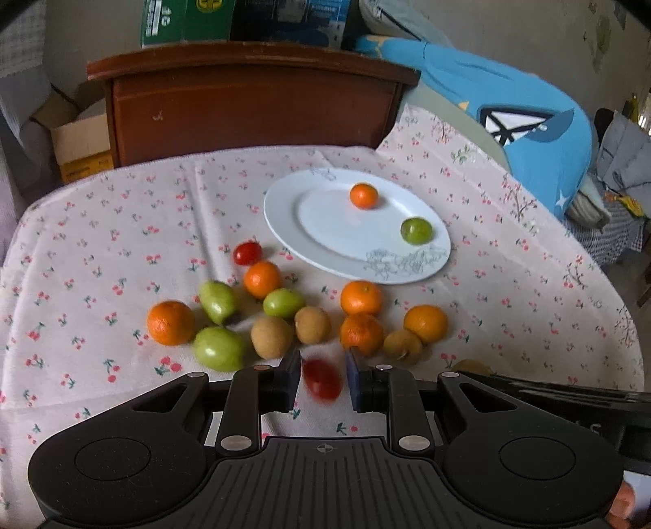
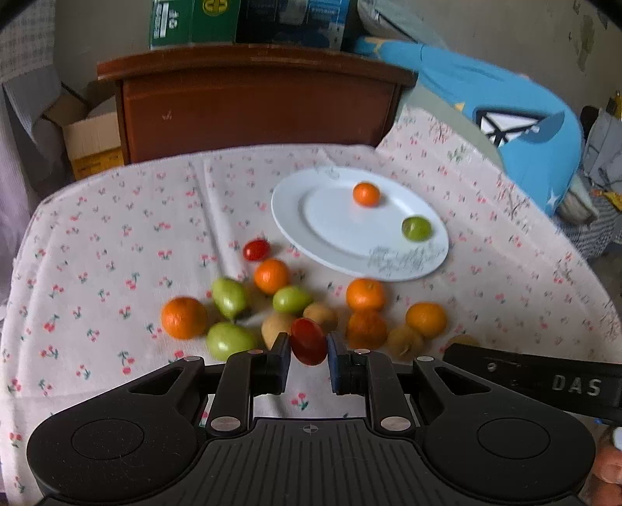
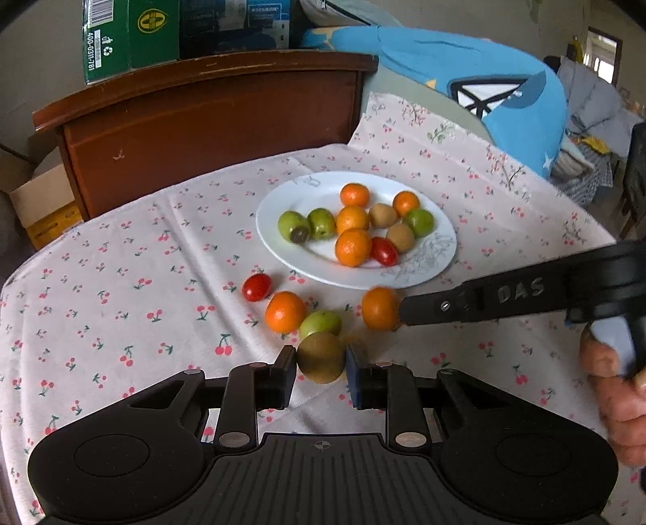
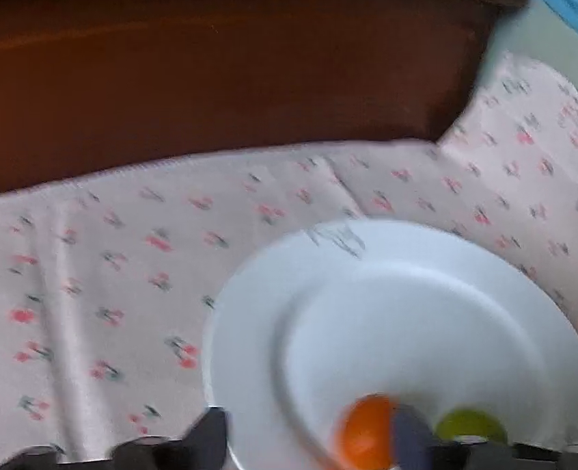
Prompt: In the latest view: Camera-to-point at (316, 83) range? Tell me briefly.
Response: I'd estimate 0.350 m.

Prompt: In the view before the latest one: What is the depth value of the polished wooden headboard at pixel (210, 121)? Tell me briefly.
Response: I'd say 0.329 m.

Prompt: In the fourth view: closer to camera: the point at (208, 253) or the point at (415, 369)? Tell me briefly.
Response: The point at (415, 369).

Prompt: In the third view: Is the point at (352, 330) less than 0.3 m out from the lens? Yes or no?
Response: Yes.

